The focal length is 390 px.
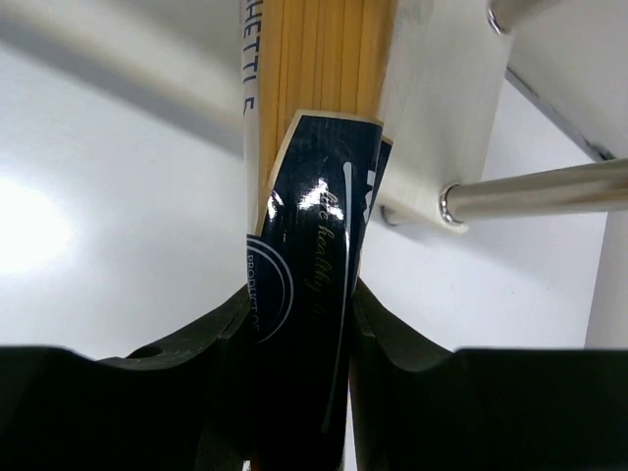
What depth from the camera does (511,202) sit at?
22.3 centimetres

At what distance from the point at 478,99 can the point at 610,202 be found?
0.136m

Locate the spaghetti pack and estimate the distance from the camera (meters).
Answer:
(312, 245), 0.101 meters

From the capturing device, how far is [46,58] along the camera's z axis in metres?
0.212

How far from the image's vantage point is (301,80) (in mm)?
100

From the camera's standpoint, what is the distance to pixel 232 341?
0.268 ft

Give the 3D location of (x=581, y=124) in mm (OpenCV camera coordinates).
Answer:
(333, -140, 490)

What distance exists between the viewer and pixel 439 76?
0.874 ft

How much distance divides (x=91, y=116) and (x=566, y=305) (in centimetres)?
51.0

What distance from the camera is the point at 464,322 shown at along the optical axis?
0.369m

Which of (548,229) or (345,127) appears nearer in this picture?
(345,127)

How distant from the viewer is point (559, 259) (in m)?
0.452

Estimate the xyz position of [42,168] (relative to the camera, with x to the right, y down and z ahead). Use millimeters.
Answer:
(-154, -35, 209)

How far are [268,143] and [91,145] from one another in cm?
17.2

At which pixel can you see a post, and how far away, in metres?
(549, 191), 0.204 metres

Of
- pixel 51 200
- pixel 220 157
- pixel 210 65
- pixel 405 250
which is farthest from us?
pixel 405 250

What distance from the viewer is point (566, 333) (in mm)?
454

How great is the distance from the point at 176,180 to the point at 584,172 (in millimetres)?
230

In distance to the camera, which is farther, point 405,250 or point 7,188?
point 405,250
